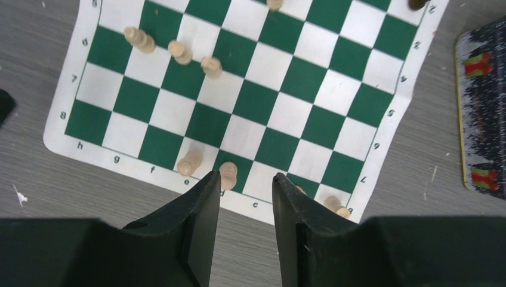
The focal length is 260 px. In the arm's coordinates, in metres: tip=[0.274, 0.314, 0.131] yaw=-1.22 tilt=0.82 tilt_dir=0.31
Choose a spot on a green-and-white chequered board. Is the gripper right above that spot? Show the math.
Green-and-white chequered board: at (298, 113)
Where the gripper would land: (241, 158)
Error right in the picture ≈ 0.057 m
Error up in the picture ≈ 0.045 m
Picture right, in the arm's axes = (cos(yaw), sin(yaw)) = (cos(-1.22), sin(-1.22)) = (0.344, -0.939)
Picture up, in the arm's axes = (-sin(yaw), cos(yaw)) = (0.939, 0.344)
Move = error right · picture right + error up · picture up = 0.057 · (0.344, -0.939) + 0.045 · (0.939, 0.344) = (0.062, -0.038) m
New position = tip + move = (0.274, 0.314) + (0.062, -0.038) = (0.336, 0.276) m
Distance to move = √(0.062² + (-0.038)²) = 0.073 m
Lined up (within 0.02 m)? 0.073 ≥ 0.02, so no
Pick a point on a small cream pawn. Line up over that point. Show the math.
Small cream pawn: at (181, 53)
Where the gripper would land: (241, 158)
Error right in the picture ≈ -0.051 m
Error up in the picture ≈ 0.094 m
Picture right, in the arm's axes = (cos(yaw), sin(yaw)) = (cos(-1.22), sin(-1.22)) = (0.344, -0.939)
Picture up, in the arm's axes = (-sin(yaw), cos(yaw)) = (0.939, 0.344)
Move = error right · picture right + error up · picture up = -0.051 · (0.344, -0.939) + 0.094 · (0.939, 0.344) = (0.071, 0.080) m
New position = tip + move = (0.274, 0.314) + (0.071, 0.080) = (0.345, 0.394) m
Distance to move = √(0.071² + 0.080²) = 0.107 m
Lined up before moving (within 0.02 m)? 0.107 ≥ 0.02, so no
